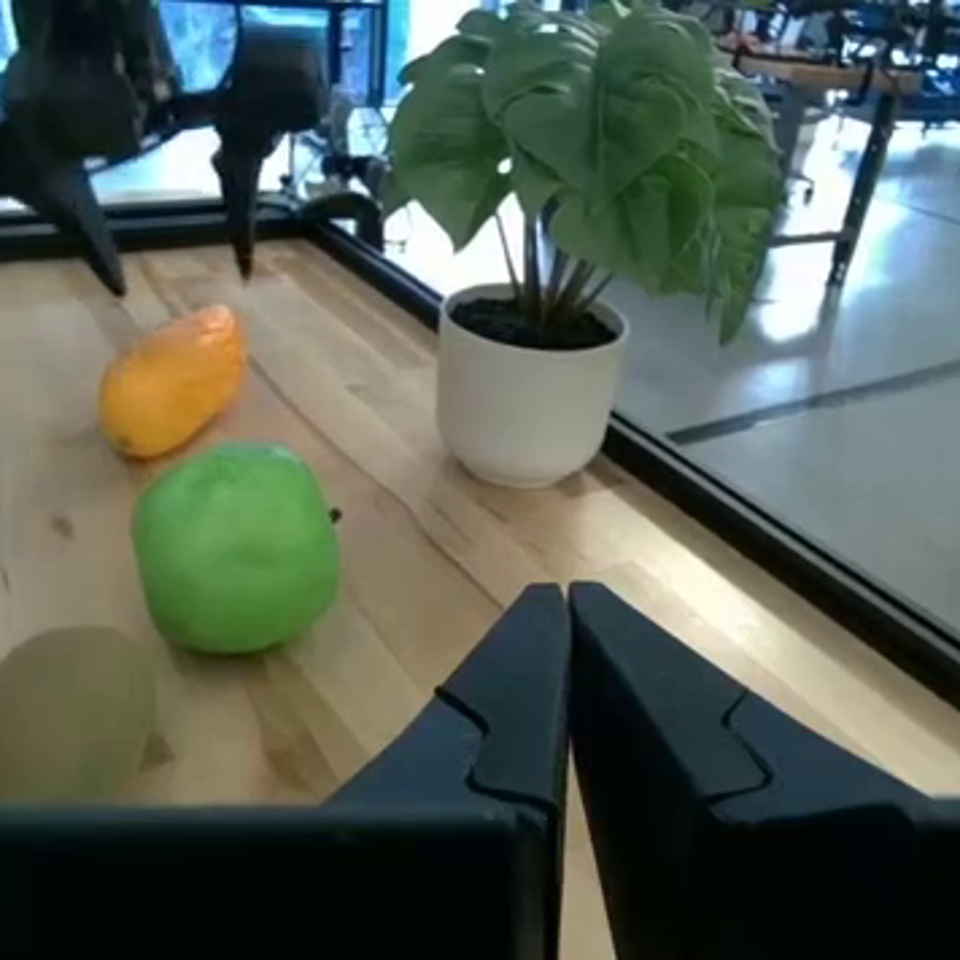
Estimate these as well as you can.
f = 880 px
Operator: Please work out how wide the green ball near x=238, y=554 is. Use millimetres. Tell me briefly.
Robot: The breadth of the green ball near x=238, y=554 is about 67 mm.
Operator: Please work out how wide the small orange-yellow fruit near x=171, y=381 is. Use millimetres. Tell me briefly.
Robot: The breadth of the small orange-yellow fruit near x=171, y=381 is about 51 mm.
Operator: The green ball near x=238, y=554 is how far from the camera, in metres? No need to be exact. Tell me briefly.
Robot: The distance between the lens and the green ball near x=238, y=554 is 0.30 m.
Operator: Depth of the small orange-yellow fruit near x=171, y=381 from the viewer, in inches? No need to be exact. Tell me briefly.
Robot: The small orange-yellow fruit near x=171, y=381 sits 17 in from the camera.
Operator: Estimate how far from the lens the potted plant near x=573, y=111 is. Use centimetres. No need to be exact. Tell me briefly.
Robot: The estimated depth of the potted plant near x=573, y=111 from the camera is 32 cm.
